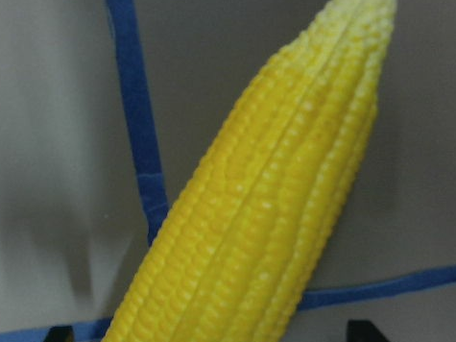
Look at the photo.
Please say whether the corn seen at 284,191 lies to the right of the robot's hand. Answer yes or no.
Yes

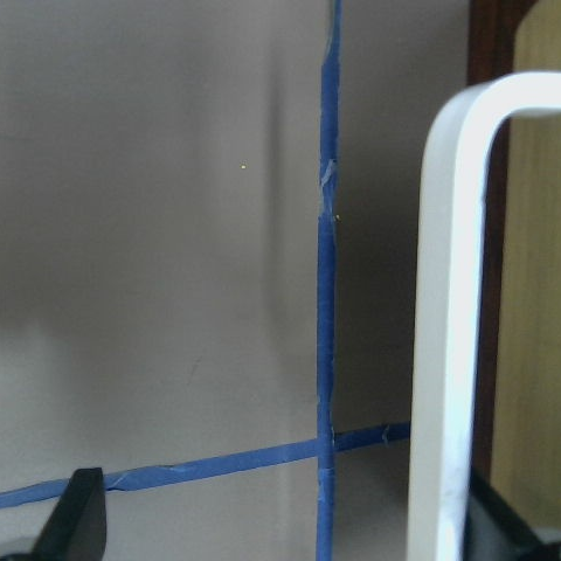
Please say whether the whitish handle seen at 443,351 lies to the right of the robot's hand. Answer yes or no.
Yes

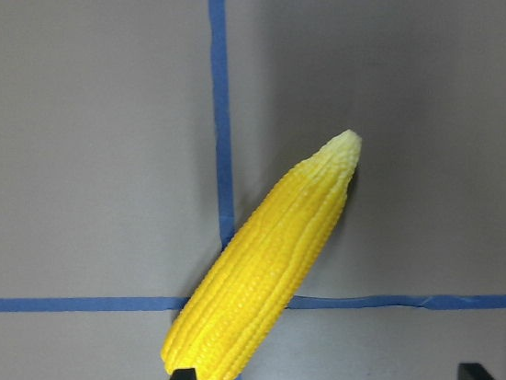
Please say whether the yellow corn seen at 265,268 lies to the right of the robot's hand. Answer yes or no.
No

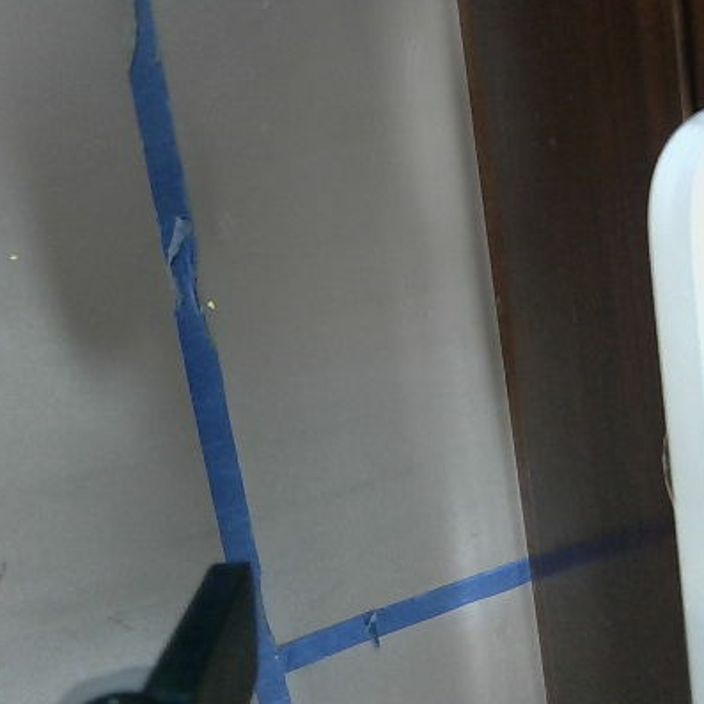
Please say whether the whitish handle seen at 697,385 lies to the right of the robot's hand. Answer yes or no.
Yes

